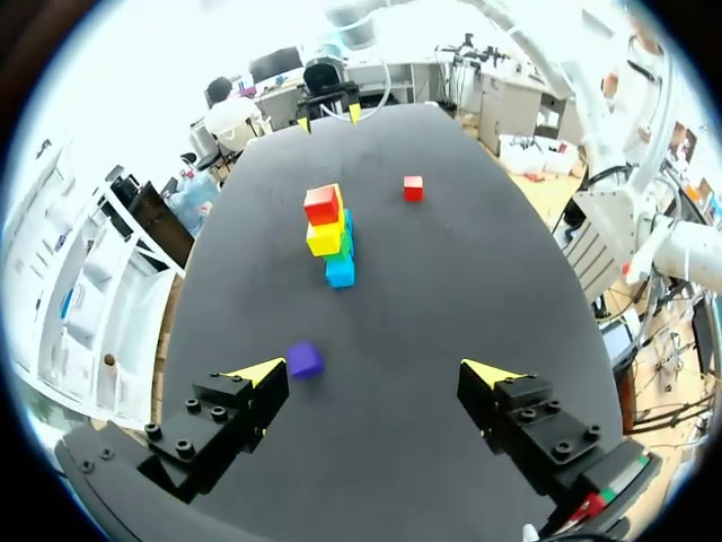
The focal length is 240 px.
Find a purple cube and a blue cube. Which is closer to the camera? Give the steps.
Purple cube: at (305, 360), depth ~ 23.3 cm
Blue cube: at (340, 271), depth ~ 28.7 cm
Depths: 23.3 < 28.7
Closer to the camera: purple cube
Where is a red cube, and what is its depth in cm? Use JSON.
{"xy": [322, 202], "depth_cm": 22.7}
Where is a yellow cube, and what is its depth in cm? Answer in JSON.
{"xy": [322, 237], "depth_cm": 24.4}
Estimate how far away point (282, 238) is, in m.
0.378
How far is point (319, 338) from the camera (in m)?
0.276
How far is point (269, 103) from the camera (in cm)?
207.0
